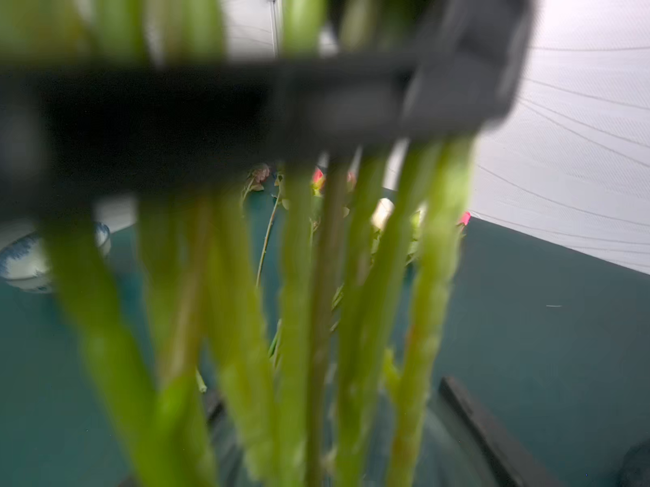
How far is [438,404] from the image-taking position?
80mm

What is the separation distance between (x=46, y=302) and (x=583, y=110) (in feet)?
2.660

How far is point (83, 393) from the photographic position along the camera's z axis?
28.5cm

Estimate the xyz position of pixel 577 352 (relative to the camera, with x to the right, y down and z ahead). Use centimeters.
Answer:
(29.7, 12.0, 31.5)

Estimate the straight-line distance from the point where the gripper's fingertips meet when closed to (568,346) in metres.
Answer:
0.373

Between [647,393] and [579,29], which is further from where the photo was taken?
[579,29]

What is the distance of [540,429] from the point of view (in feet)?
0.829

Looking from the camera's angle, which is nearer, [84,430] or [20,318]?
[84,430]

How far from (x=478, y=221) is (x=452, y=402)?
56.6 centimetres

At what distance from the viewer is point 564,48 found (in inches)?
15.10

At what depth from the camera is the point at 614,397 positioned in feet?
0.896

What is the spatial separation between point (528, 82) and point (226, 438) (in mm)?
578

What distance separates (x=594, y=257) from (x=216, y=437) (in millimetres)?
628

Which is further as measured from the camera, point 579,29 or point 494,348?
point 579,29

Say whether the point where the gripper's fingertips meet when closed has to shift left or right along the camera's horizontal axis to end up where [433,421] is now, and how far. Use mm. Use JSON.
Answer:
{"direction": "right", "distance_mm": 28}

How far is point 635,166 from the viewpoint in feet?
1.241

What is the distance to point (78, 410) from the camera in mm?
271

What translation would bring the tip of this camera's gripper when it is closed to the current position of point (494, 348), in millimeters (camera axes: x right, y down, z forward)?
(197, 66, 224)

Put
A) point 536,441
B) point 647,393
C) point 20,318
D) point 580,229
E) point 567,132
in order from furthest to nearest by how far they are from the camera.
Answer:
1. point 580,229
2. point 567,132
3. point 20,318
4. point 647,393
5. point 536,441

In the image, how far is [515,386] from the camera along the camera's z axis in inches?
11.22

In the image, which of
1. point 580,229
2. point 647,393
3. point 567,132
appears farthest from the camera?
point 580,229

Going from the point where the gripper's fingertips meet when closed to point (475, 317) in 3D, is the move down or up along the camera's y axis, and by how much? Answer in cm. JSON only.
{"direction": "down", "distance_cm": 4.2}

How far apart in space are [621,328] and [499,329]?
163 millimetres

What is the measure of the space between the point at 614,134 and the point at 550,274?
0.210 metres

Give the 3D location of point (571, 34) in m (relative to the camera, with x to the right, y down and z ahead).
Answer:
(0.354, -0.280, 0.374)

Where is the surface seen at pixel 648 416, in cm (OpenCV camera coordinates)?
(31.6, 15.8, 25.9)

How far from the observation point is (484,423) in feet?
0.219
